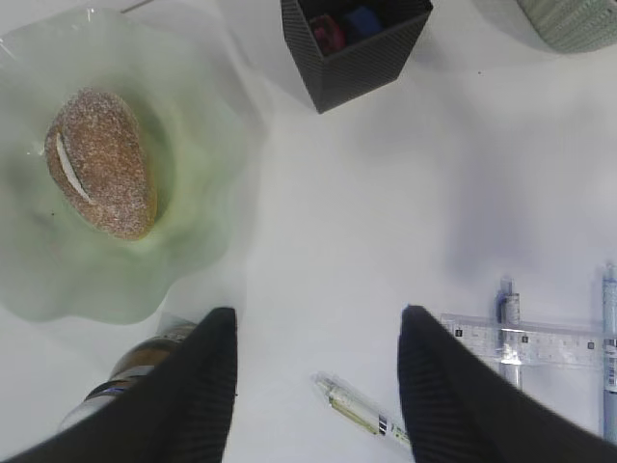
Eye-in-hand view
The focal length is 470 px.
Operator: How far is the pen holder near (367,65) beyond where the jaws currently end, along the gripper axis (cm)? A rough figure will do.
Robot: Approximately 23 centimetres.
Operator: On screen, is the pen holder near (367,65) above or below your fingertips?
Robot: In the picture, the pen holder near (367,65) is above the fingertips.
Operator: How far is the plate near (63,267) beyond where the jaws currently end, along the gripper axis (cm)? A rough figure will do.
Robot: Approximately 22 centimetres.
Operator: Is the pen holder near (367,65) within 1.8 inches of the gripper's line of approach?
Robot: No.
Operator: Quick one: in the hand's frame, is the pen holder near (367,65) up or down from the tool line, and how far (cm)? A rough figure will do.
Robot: It's 5 centimetres up.
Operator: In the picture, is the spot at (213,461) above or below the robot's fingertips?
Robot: In the picture, the spot at (213,461) is below the robot's fingertips.
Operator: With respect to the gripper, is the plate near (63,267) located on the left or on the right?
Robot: The plate near (63,267)? left.
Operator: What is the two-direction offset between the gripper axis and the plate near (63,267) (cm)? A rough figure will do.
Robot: It's 19 centimetres left and 9 centimetres down.
